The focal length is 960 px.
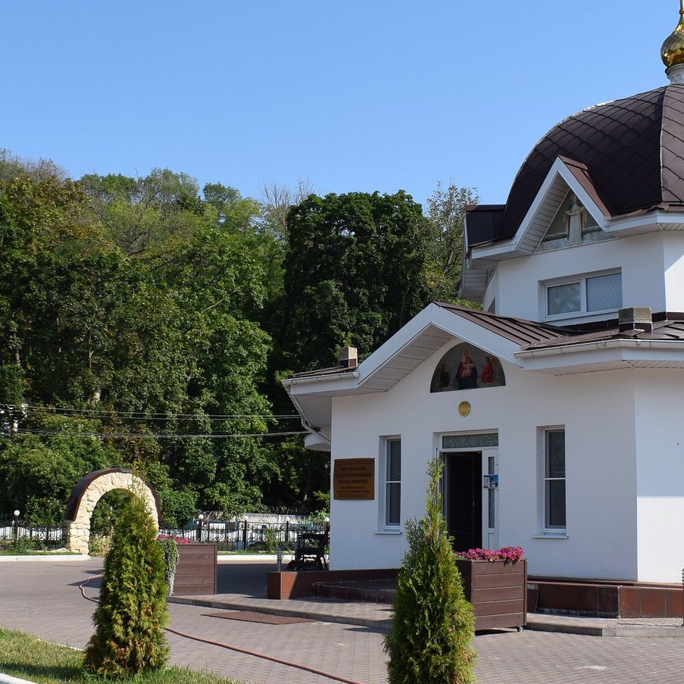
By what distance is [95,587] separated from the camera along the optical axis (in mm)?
19711

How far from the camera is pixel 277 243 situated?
197ft

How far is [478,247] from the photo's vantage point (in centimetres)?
1896

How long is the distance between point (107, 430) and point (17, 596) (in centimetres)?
2426

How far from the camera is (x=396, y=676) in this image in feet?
20.7

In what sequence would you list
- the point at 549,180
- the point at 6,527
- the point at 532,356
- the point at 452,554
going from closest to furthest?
the point at 452,554 → the point at 532,356 → the point at 549,180 → the point at 6,527

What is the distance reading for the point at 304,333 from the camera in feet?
157

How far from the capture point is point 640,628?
1251 cm

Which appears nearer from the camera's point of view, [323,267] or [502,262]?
[502,262]

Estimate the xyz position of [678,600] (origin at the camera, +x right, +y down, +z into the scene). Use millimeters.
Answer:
(4763, 3658, 13564)

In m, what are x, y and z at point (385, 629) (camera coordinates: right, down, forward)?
(0.61, 3.96, 13.19)

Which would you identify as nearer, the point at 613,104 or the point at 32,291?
the point at 613,104

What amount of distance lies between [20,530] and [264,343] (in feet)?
64.1

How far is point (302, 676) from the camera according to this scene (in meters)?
9.46

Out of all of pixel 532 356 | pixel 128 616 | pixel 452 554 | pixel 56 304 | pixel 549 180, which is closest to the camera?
pixel 452 554

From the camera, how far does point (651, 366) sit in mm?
14115

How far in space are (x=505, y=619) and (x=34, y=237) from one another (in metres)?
37.8

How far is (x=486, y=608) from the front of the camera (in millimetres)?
12794

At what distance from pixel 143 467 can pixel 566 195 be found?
24.7 metres

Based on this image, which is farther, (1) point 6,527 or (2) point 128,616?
(1) point 6,527

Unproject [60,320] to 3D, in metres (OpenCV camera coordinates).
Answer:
(-12.25, -0.95, 41.78)

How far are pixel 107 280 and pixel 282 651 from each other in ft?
107

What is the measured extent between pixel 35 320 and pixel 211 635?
3226 cm
